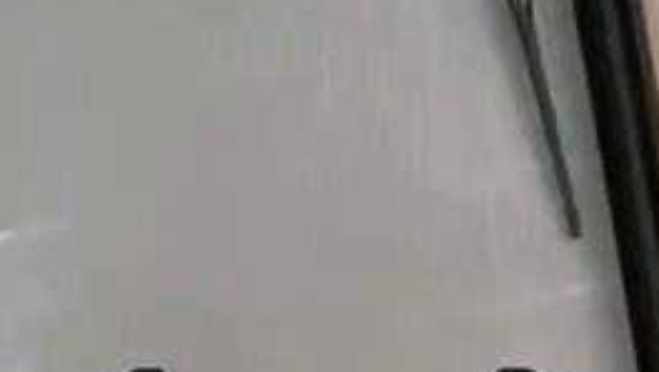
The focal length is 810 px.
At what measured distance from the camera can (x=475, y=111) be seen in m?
0.357

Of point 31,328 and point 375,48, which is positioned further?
point 375,48

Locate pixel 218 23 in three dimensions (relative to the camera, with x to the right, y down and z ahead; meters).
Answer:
(-0.046, -0.065, 0.337)

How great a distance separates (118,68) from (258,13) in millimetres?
61

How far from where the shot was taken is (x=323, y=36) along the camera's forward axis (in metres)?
0.346

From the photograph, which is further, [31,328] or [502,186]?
[502,186]

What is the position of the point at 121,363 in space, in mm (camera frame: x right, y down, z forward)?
(-81, 68, 306)

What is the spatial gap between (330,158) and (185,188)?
0.061m

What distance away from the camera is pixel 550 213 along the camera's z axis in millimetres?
357

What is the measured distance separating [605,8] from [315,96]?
13.0 cm

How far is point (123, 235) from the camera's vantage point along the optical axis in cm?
31.4

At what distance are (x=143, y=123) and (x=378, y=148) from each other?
9.6 centimetres

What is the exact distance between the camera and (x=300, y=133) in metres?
0.337

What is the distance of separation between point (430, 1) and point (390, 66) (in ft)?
0.112

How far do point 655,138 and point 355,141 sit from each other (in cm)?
12.8

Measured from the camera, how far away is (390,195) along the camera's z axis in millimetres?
342

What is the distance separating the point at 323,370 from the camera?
324 millimetres

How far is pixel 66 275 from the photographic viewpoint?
0.306m

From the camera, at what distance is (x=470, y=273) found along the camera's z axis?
345 mm

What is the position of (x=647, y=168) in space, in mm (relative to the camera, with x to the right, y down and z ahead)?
(134, -7, 356)
